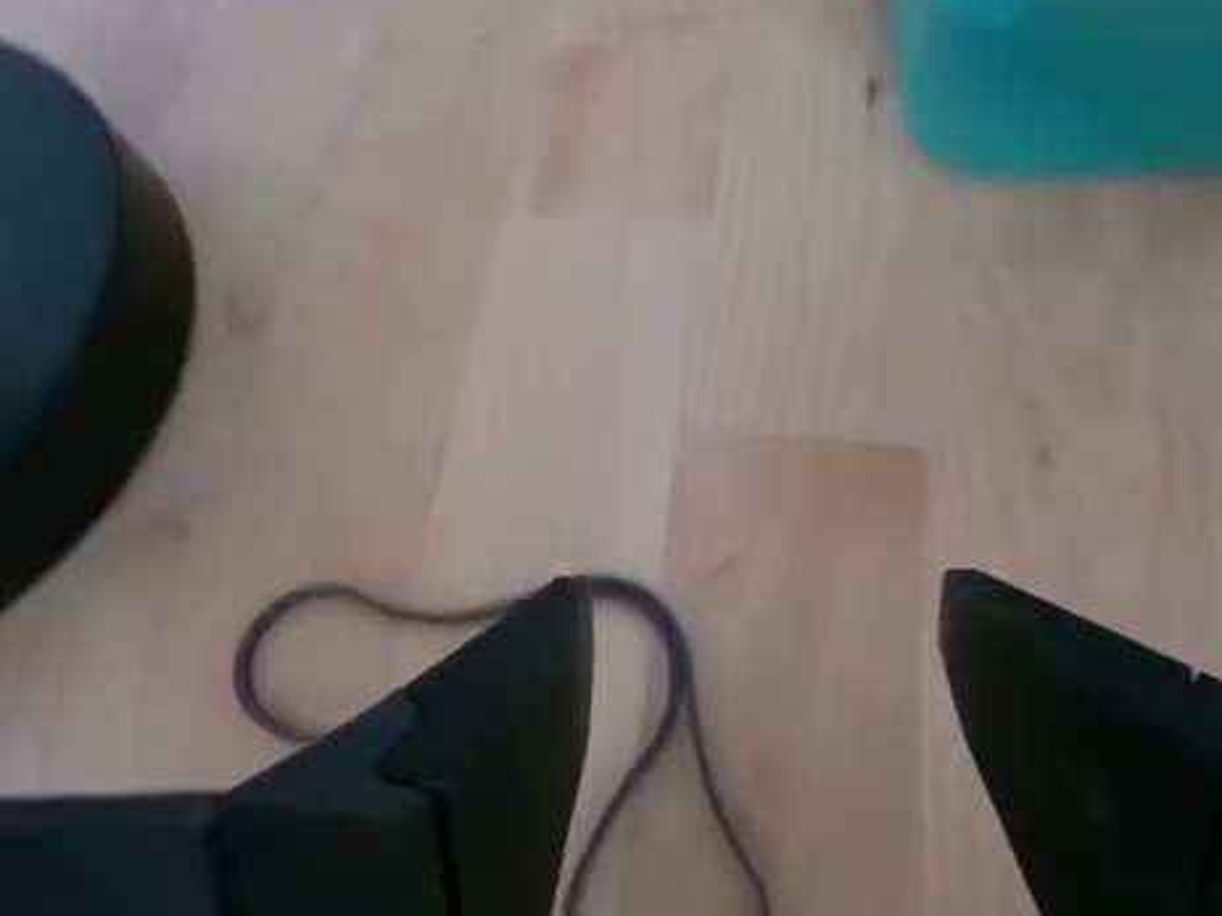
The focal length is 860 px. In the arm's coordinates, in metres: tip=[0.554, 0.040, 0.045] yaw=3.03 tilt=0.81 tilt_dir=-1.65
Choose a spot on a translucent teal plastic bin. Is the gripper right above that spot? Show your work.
Translucent teal plastic bin: pixel (1083, 69)
Where the gripper would land: (751, 674)
Offset right in the picture ≈ 0.067 m
Offset up in the picture ≈ 0.106 m
Picture right, in the arm's axes = (cos(yaw), sin(yaw)) = (cos(3.03), sin(3.03)) = (-0.994, 0.111)
Picture up, in the arm's axes = (-sin(yaw), cos(yaw)) = (-0.111, -0.994)
Move = offset right × picture right + offset up × picture up = 0.067 × (-0.994, 0.111) + 0.106 × (-0.111, -0.994) = (-0.078, -0.098) m
Target = tip + move = (0.554, 0.040) + (-0.078, -0.098) = (0.476, -0.058) m
Distance to move = √((-0.078)² + (-0.098)²) = 0.125 m
Lined up (within 0.02 m)? 0.125 ≥ 0.02, so no
